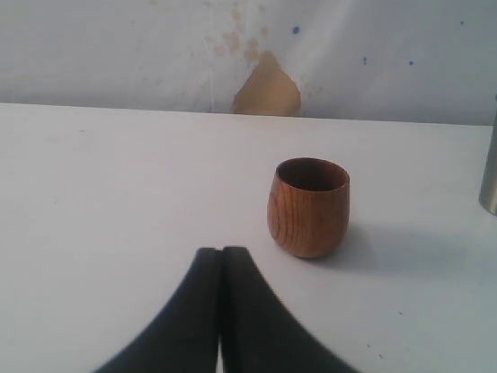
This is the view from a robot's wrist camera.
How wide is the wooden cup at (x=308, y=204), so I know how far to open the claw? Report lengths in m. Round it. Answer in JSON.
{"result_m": 0.07}
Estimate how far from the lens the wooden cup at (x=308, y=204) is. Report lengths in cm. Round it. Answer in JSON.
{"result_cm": 38}
